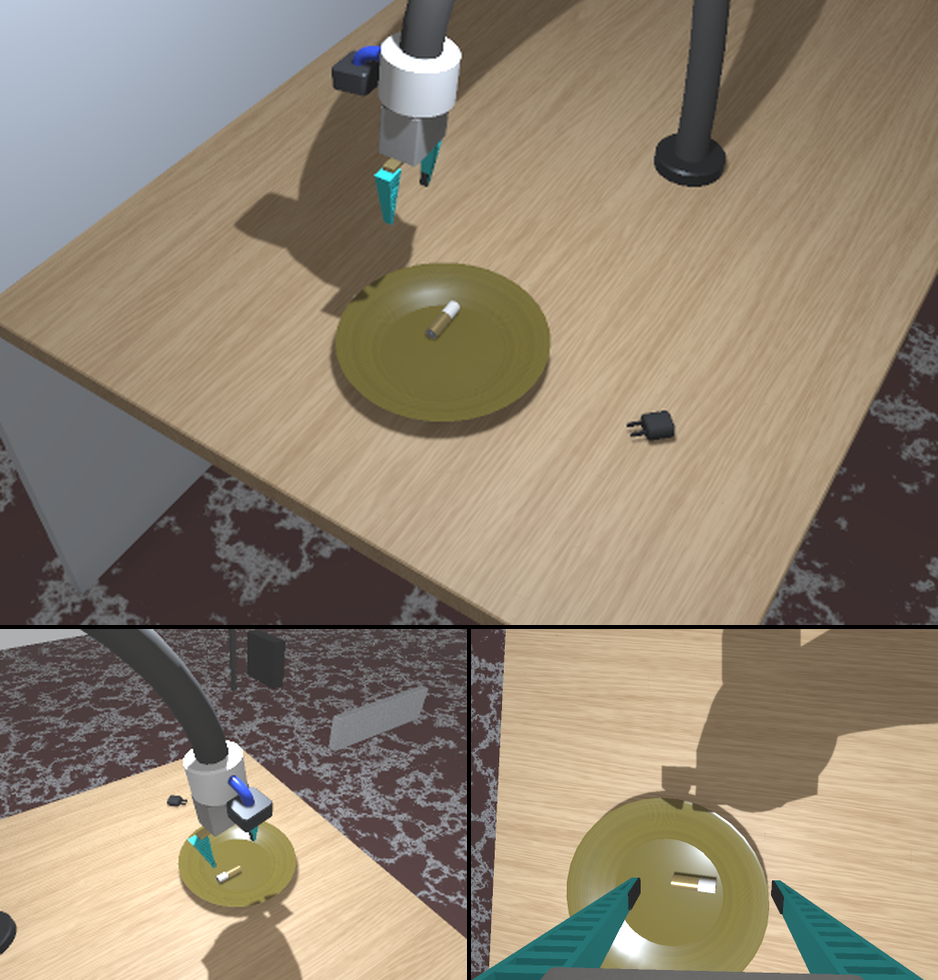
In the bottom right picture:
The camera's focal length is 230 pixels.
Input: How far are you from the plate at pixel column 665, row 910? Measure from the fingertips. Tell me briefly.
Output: Close to 17.4 cm.
